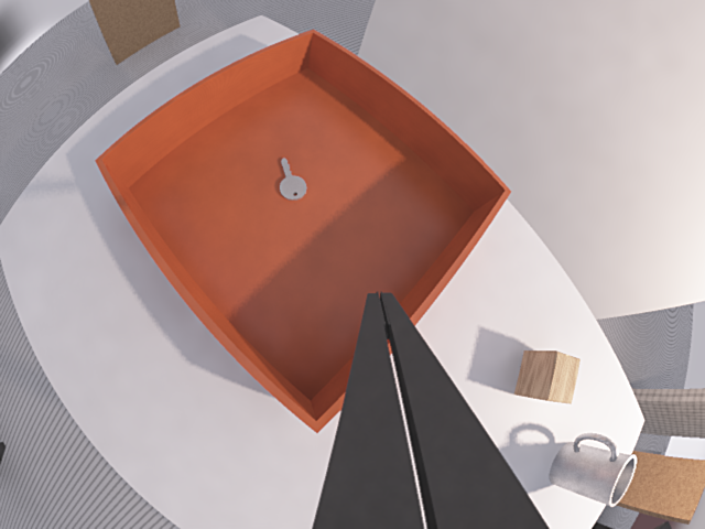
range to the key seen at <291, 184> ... 0.256 metres
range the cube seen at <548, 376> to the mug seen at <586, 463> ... 0.172 metres
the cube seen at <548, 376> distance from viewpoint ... 0.226 metres
